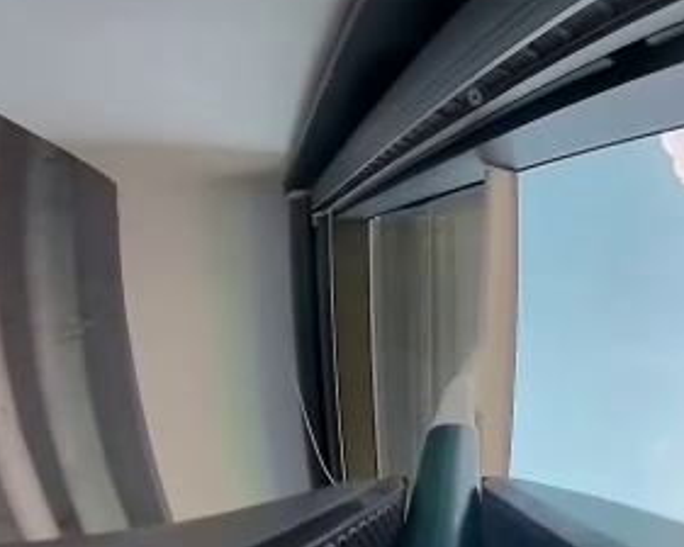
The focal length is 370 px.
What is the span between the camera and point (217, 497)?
0.576m

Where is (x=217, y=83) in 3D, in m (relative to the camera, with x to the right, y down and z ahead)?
(-0.081, -0.116, 0.223)

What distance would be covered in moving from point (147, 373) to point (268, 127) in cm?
42.9

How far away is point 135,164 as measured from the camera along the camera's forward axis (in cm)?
42.0

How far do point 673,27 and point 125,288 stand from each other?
627mm

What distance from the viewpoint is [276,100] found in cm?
25.0

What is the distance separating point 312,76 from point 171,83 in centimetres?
9.0

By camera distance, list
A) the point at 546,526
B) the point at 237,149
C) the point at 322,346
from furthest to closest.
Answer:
1. the point at 322,346
2. the point at 237,149
3. the point at 546,526

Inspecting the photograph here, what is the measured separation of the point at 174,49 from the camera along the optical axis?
17.8 centimetres

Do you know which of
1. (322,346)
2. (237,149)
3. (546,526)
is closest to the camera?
(546,526)

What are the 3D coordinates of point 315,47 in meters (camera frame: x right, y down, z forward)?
(-0.018, -0.112, 0.176)

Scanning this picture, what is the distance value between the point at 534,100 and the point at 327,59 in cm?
11.8

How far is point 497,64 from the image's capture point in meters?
0.087

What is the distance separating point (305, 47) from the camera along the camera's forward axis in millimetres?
177

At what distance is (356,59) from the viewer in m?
0.158

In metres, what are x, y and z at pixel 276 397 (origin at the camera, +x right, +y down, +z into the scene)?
(-0.111, 0.197, 0.593)

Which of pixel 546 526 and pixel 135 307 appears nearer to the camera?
pixel 546 526

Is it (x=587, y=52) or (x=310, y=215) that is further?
(x=310, y=215)

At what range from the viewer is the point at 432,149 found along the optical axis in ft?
0.554

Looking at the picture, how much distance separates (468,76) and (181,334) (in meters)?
0.558

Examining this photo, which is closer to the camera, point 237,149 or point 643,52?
point 643,52

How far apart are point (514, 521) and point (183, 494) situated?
65.7 cm

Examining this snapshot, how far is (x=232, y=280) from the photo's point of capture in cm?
57.3
